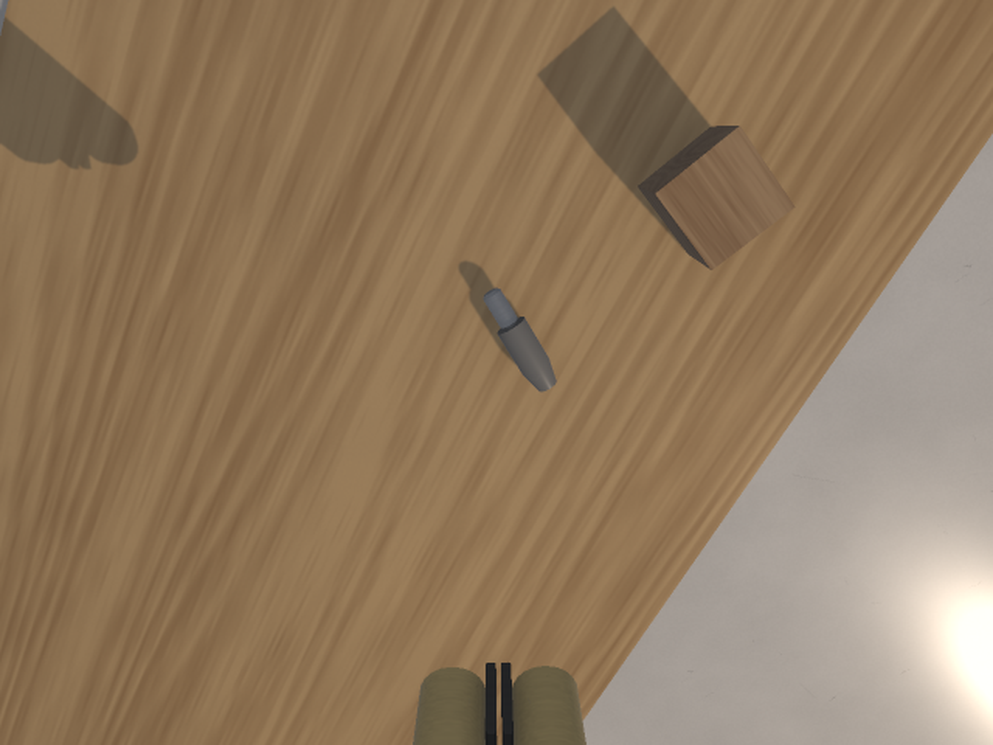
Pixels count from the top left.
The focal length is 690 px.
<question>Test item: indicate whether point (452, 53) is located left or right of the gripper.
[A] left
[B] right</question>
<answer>A</answer>
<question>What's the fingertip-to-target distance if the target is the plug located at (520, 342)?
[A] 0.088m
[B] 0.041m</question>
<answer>A</answer>
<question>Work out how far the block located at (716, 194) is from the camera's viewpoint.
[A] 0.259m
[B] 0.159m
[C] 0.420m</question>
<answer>B</answer>
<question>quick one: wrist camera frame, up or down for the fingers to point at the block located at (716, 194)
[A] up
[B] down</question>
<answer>A</answer>
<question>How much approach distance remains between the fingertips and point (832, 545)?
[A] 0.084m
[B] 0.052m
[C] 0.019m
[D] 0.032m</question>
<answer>A</answer>
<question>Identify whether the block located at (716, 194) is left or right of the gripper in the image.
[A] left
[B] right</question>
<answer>B</answer>
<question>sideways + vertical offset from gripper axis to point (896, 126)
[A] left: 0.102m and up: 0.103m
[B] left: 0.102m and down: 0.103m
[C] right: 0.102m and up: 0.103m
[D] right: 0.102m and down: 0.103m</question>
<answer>C</answer>
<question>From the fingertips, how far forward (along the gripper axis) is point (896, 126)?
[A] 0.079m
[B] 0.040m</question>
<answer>A</answer>
